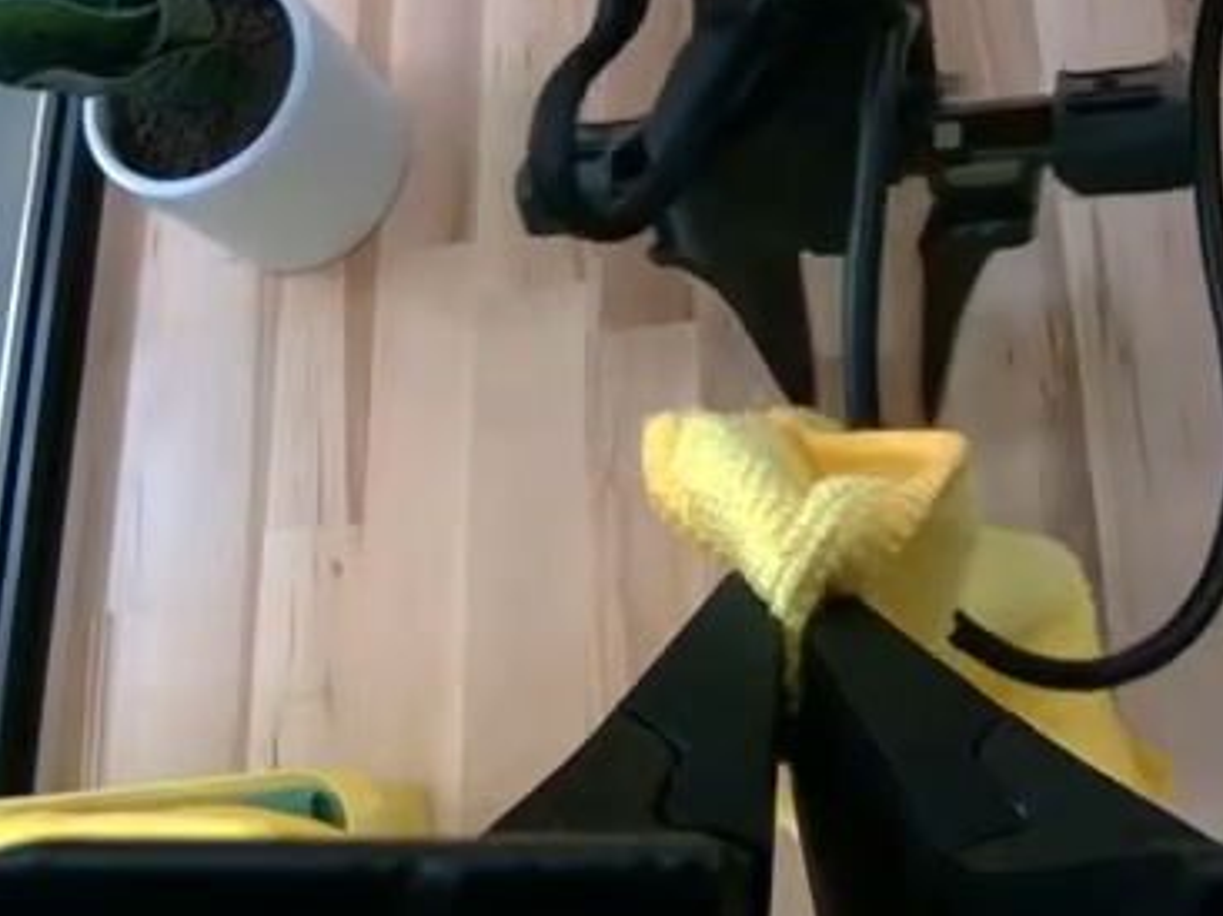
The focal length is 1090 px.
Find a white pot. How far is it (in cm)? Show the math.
Pixel: (285, 202)
Endpoints: (182, 219), (344, 36)
Apparent size = sqrt((344 - 182)^2 + (219 - 36)^2) = 244 px
True size: about 9.3 cm
Distance from the camera = focal length * true size / apparent size = 1090 * 9.3 / 244 = 41.5 cm
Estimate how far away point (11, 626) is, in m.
0.43
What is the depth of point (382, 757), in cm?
39.9
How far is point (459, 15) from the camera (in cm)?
46.8
